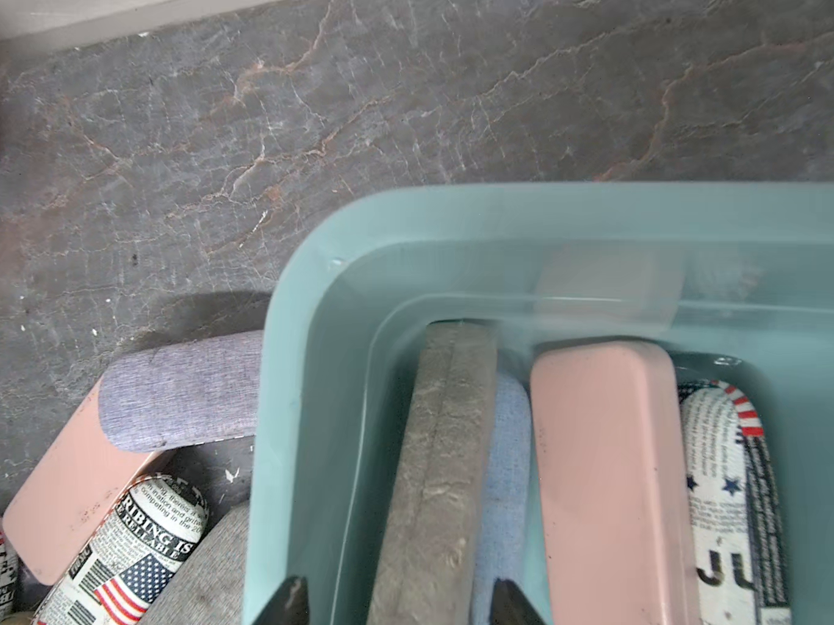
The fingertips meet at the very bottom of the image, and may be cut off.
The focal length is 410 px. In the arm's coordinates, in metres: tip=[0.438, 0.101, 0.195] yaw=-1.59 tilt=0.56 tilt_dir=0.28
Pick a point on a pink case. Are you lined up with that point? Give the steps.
Pink case: pixel (614, 505)
Going straight down, the gripper lands at: (454, 465)
Gap right in the image ≈ 0.081 m
Gap up in the image ≈ -0.005 m
Image right, in the arm's axes = (cos(yaw), sin(yaw)) = (cos(-1.59), sin(-1.59)) = (-0.019, -1.000)
Image up, in the arm's axes = (-sin(yaw), cos(yaw)) = (1.000, -0.019)
Move = gap right · image right + gap up · image up = 0.081 · (-0.019, -1.000) + (-0.005) · (1.000, -0.019) = (-0.007, -0.081) m
New position = tip + move = (0.438, 0.101) + (-0.007, -0.081) = (0.431, 0.020) m
Length of the move = √((-0.007)² + (-0.081)²) = 0.081 m
Lined up (within 0.02 m)? 0.081 ≥ 0.02, so no
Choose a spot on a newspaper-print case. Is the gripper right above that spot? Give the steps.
Newspaper-print case: pixel (727, 505)
Going straight down, the gripper lands at: (454, 465)
Gap right in the image ≈ 0.126 m
Gap up in the image ≈ -0.002 m
Image right, in the arm's axes = (cos(yaw), sin(yaw)) = (cos(-1.59), sin(-1.59)) = (-0.019, -1.000)
Image up, in the arm's axes = (-sin(yaw), cos(yaw)) = (1.000, -0.019)
Move = gap right · image right + gap up · image up = 0.126 · (-0.019, -1.000) + (-0.002) · (1.000, -0.019) = (-0.004, -0.126) m
New position = tip + move = (0.438, 0.101) + (-0.004, -0.126) = (0.434, -0.025) m
Length of the move = √((-0.004)² + (-0.126)²) = 0.126 m
Lined up (within 0.02 m)? 0.126 ≥ 0.02, so no
